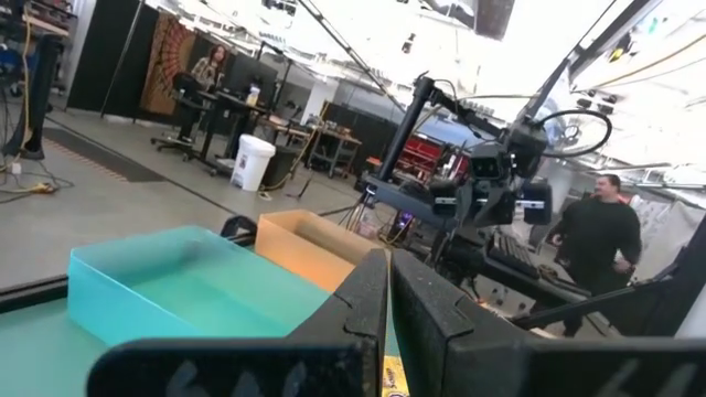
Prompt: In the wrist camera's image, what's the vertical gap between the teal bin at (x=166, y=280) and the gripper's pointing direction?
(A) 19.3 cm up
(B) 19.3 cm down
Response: B

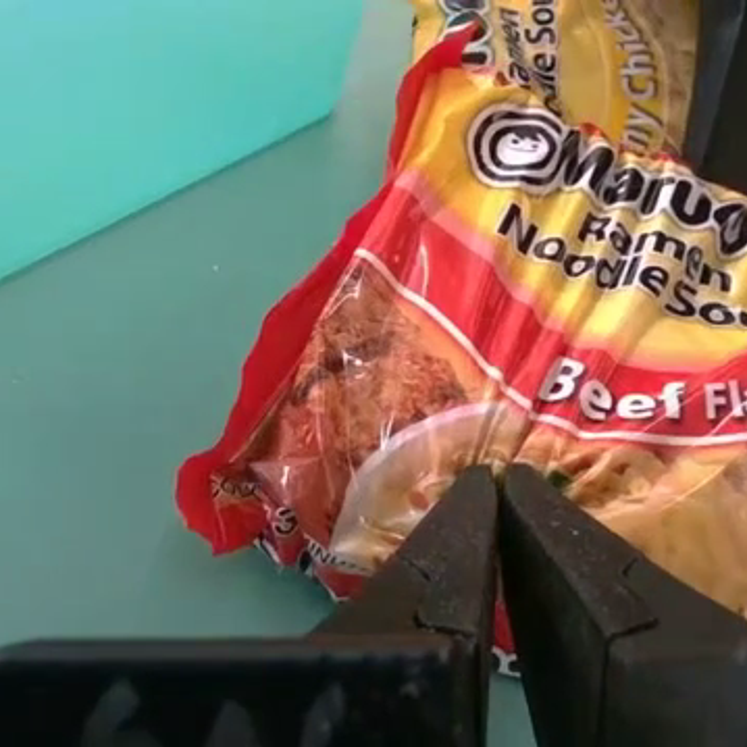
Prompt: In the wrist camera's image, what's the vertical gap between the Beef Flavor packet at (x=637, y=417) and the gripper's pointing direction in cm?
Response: 1.1 cm up

